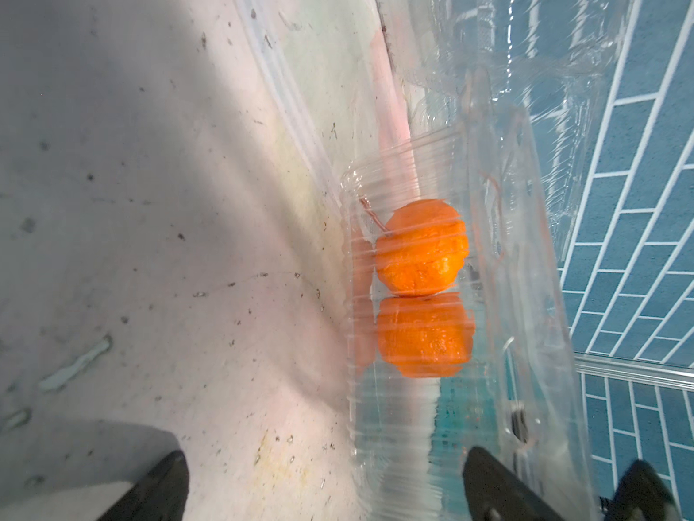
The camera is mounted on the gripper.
Does the orange seen at column 422, row 250 lie left or right of the jaws? Reply in plain English. In the photo, the orange seen at column 422, row 250 is found to the right of the gripper.
What is the up/down distance the TCP must travel in the tool frame to align with the orange seen at column 422, row 250? Reply in plain English. The up/down move of the end effector in its own frame that lines it up with the orange seen at column 422, row 250 is 3.3 centimeters up.
Estimate the camera's range to the orange seen at column 422, row 250. Reply in plain English. The range from the camera to the orange seen at column 422, row 250 is 15.3 centimeters.
